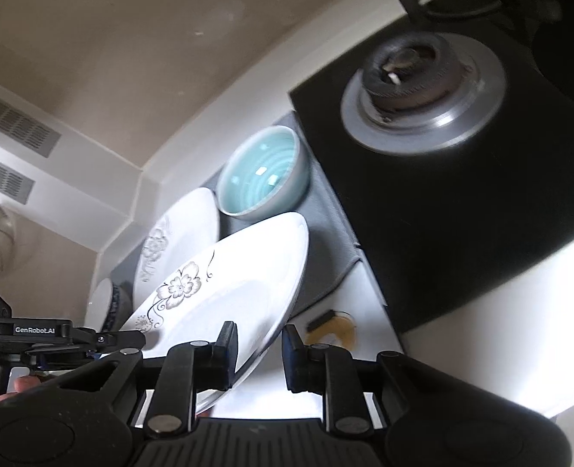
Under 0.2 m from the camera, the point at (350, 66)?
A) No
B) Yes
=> A) No
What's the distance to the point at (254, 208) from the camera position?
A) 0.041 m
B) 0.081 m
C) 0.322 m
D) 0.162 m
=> C) 0.322 m
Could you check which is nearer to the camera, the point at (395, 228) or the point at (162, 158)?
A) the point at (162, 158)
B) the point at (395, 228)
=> B) the point at (395, 228)
